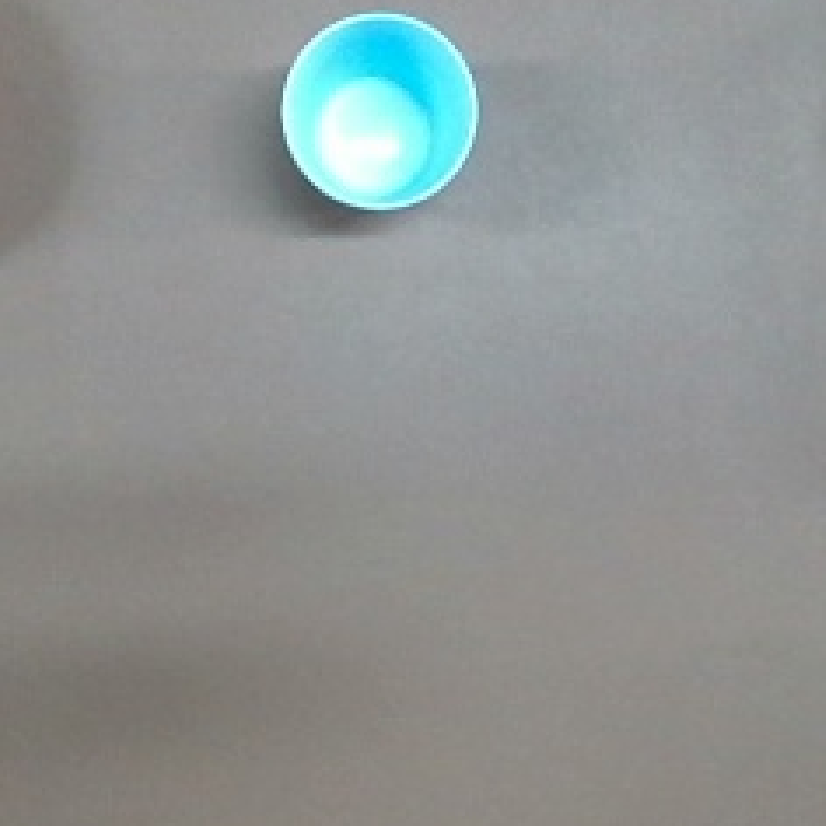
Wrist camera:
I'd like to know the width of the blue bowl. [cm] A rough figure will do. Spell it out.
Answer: eight centimetres
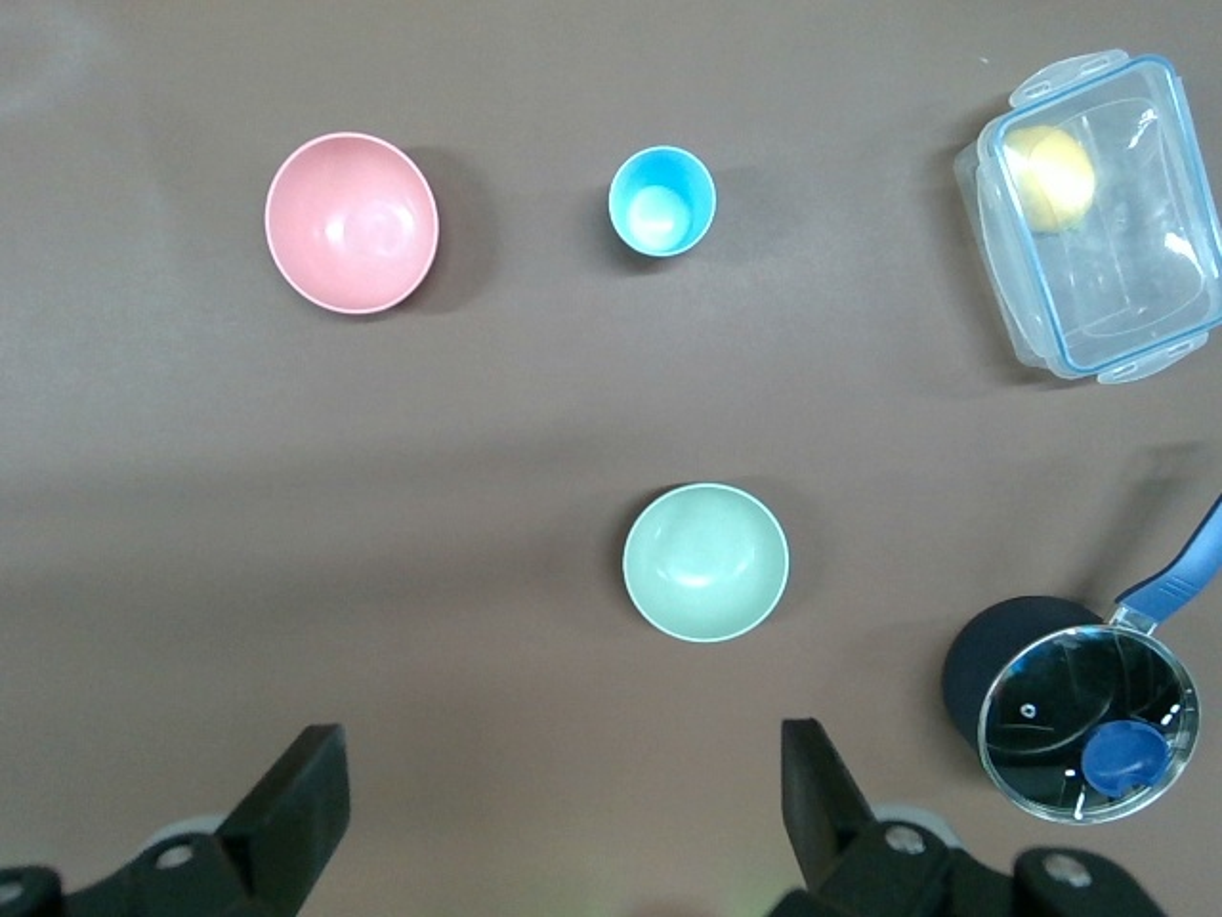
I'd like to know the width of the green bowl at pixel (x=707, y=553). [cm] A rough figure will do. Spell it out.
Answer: fourteen centimetres
